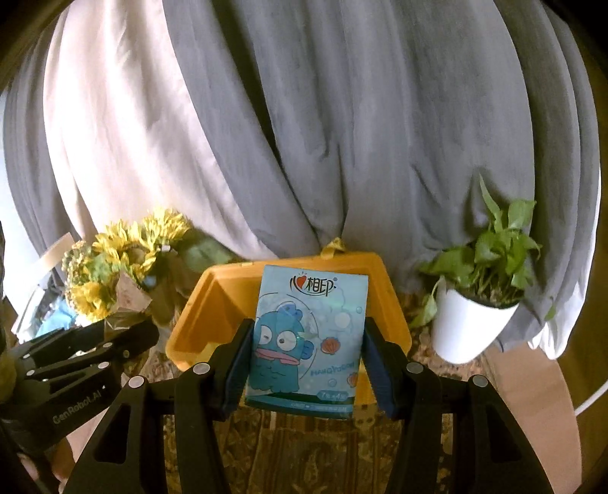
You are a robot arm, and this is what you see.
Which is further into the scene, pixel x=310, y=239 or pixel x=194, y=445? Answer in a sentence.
Ranking pixel x=310, y=239 and pixel x=194, y=445 by depth, the farther comes out as pixel x=310, y=239.
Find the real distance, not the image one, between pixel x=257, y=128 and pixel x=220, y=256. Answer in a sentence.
The vector from pixel x=257, y=128 to pixel x=220, y=256 has a length of 23.1 cm.
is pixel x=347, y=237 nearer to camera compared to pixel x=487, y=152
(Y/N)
N
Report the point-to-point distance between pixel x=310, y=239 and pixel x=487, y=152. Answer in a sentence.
The distance from pixel x=310, y=239 to pixel x=487, y=152 is 31.8 cm.
